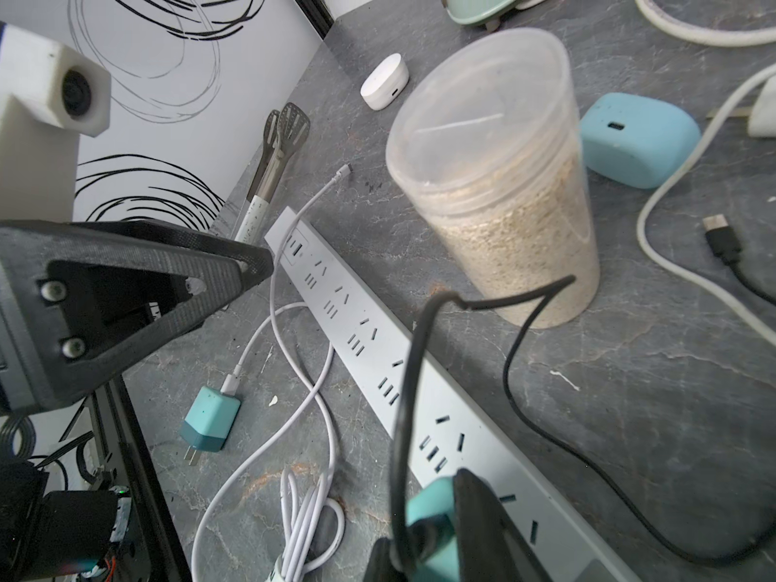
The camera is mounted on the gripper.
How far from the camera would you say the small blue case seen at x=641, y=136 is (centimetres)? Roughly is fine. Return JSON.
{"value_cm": 15}
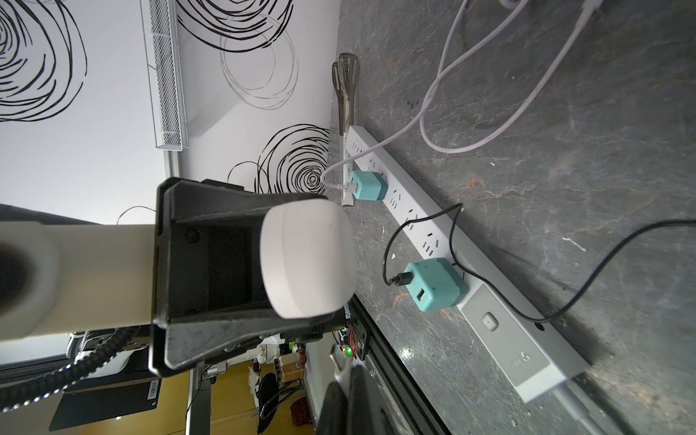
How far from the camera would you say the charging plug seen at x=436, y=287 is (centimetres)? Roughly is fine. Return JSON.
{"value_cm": 24}
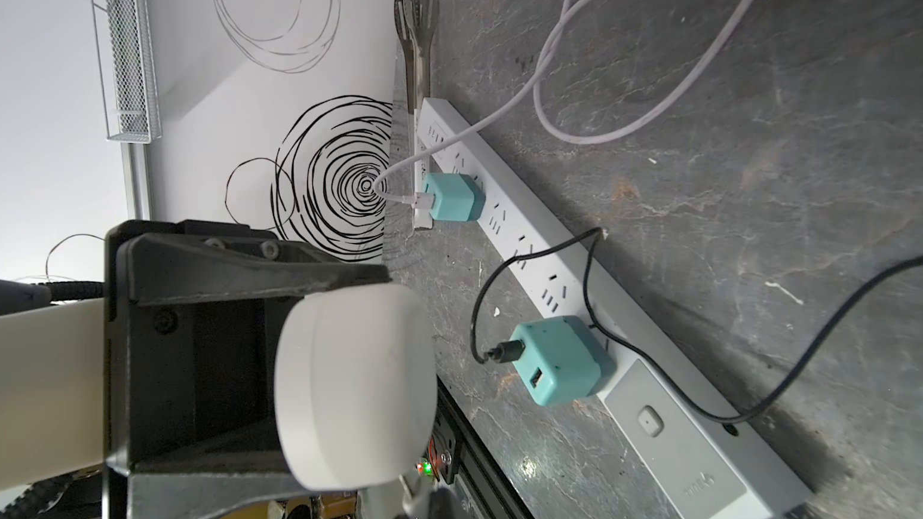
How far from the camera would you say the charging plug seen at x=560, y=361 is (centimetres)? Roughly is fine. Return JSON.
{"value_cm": 23}
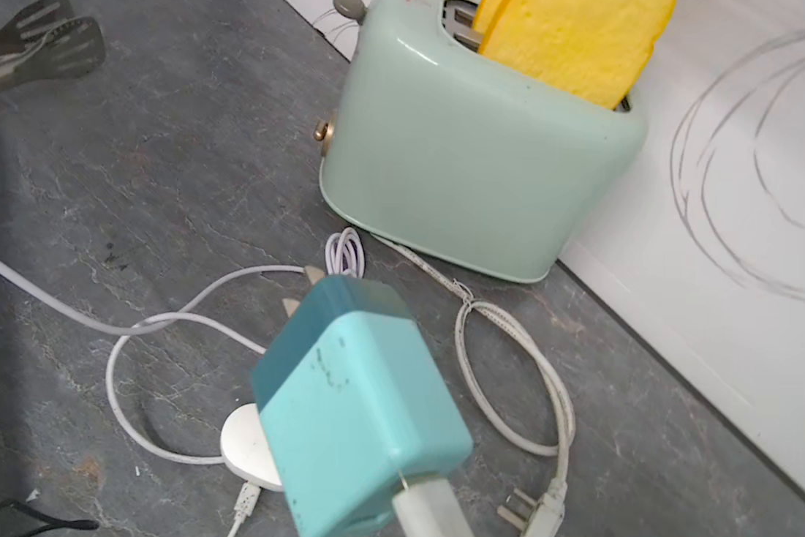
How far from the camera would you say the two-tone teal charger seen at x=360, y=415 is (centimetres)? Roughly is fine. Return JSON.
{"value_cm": 10}
